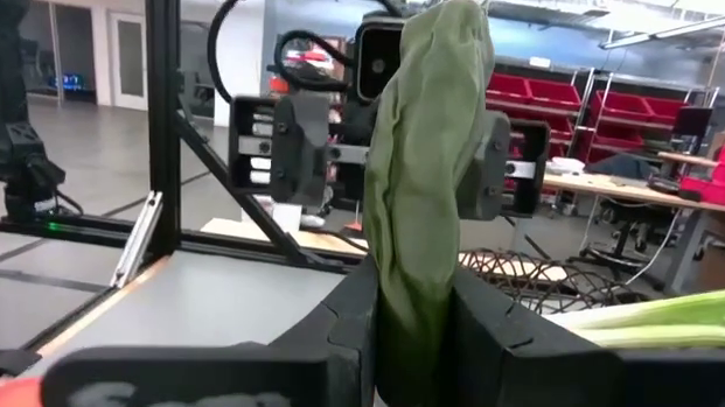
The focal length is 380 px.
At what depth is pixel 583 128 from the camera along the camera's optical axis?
376.2 centimetres

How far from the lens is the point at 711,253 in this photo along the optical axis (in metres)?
2.765

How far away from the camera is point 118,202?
280.7 centimetres

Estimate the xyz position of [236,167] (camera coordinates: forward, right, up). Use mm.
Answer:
(225, -75, 22)

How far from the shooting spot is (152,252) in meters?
0.588

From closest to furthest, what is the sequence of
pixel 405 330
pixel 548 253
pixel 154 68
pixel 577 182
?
pixel 405 330, pixel 154 68, pixel 577 182, pixel 548 253

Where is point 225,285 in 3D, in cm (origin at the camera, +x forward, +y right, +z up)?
(54.0, -19.6, -11.7)

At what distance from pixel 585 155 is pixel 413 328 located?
437.0 centimetres

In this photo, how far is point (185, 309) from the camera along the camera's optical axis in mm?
477

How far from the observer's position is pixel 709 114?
3464mm

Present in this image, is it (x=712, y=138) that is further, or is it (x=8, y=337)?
(x=712, y=138)

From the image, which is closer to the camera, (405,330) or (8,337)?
(405,330)

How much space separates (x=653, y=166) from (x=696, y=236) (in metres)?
0.856

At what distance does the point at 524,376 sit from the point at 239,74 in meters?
5.164

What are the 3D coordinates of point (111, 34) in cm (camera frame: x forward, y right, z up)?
(450.4, -301.1, 203.0)

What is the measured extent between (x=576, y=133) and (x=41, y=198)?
13.774ft

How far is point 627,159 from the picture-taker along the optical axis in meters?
2.807

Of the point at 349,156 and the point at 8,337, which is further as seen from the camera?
the point at 8,337

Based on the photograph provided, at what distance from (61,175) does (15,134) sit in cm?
8.4

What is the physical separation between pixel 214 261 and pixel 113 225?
0.206m

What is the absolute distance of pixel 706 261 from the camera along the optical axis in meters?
2.794

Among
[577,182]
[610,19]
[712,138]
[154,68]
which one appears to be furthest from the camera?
[610,19]

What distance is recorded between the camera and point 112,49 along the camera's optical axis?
14.929 ft
